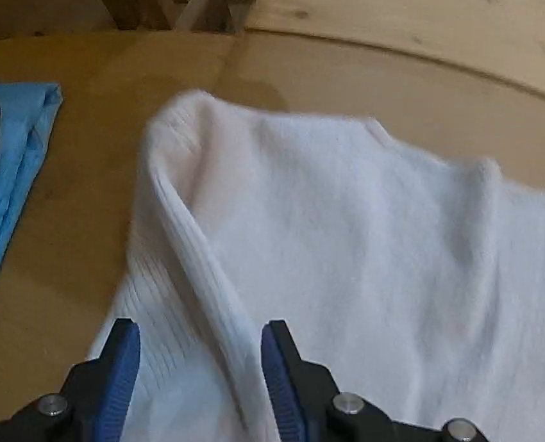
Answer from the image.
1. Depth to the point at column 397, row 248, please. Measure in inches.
approx. 6 in
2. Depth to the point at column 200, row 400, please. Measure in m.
approx. 0.13 m
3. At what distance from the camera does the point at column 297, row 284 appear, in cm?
approx. 15 cm
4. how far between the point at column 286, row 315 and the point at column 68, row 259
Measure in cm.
approx. 10 cm
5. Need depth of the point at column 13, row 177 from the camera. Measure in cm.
approx. 18 cm
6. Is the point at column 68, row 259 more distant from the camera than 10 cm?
yes
